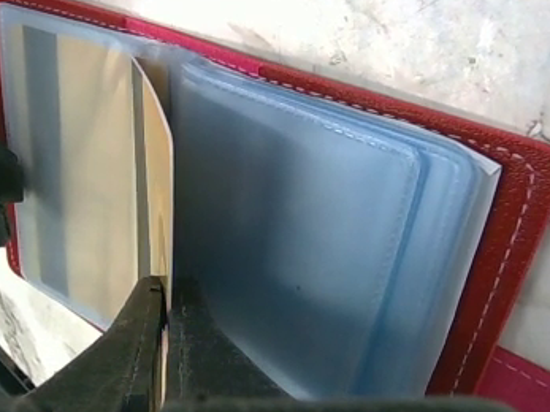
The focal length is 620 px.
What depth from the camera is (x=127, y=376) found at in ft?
0.277

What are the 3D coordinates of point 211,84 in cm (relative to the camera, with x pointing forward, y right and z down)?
(13.6, -1.4, -2.7)

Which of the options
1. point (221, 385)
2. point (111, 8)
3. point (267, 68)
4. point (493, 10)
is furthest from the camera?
point (111, 8)

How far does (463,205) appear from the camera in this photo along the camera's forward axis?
0.110 metres

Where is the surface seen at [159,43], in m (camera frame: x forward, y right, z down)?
(0.143, -0.027, -0.038)

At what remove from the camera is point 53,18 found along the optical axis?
0.158 meters

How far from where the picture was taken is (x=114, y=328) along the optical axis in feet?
0.345

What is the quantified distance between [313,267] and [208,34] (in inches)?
2.21

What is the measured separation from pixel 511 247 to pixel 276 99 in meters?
0.052

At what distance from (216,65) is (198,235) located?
4.1cm

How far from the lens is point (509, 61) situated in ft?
0.345

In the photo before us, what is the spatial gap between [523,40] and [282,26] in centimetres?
4.6

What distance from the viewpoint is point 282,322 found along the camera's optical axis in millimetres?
143

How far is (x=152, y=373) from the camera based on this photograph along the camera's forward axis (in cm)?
8.9

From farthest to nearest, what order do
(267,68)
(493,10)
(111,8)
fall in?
(111,8) > (267,68) > (493,10)

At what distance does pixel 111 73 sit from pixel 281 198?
0.185 ft

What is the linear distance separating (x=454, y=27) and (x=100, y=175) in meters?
0.099

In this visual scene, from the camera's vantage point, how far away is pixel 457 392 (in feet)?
0.415

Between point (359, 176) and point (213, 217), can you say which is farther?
point (213, 217)

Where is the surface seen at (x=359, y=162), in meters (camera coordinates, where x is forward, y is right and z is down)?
(0.119, 0.015, -0.008)

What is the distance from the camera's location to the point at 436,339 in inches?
4.83

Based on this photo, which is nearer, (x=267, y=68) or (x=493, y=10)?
(x=493, y=10)

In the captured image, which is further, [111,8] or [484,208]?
[111,8]
